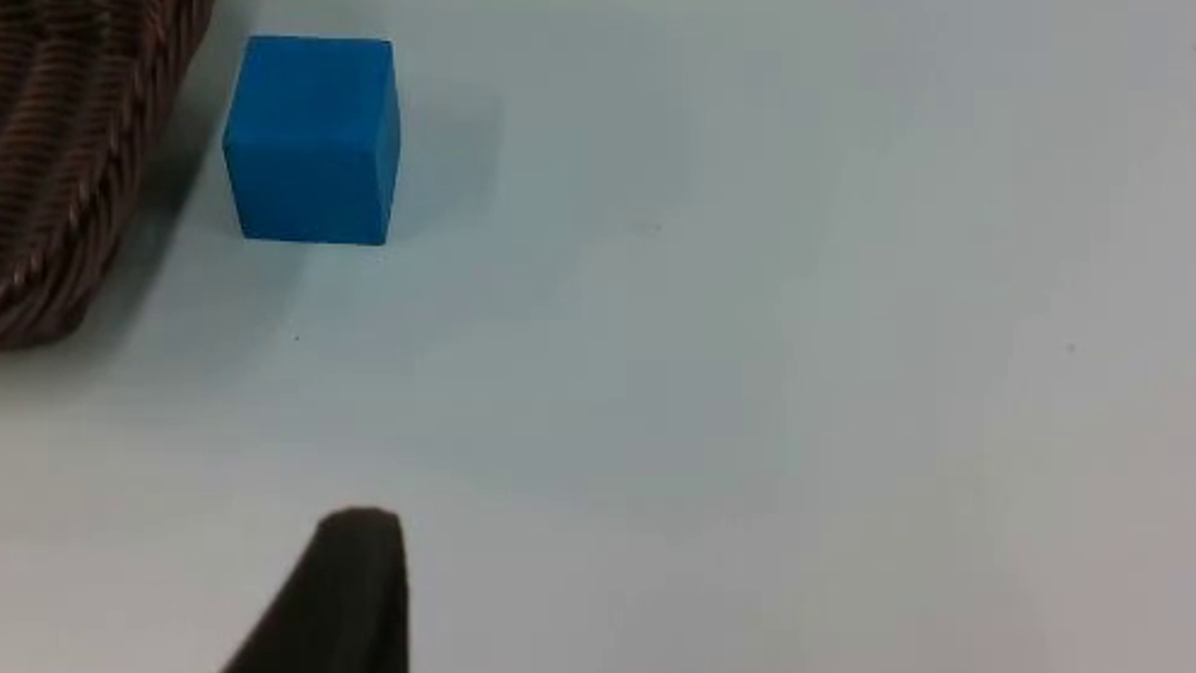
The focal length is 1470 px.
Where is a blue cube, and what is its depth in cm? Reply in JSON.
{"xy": [314, 136], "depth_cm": 46.1}
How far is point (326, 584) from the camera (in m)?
0.10
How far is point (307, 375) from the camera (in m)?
0.46
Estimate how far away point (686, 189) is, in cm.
50.5
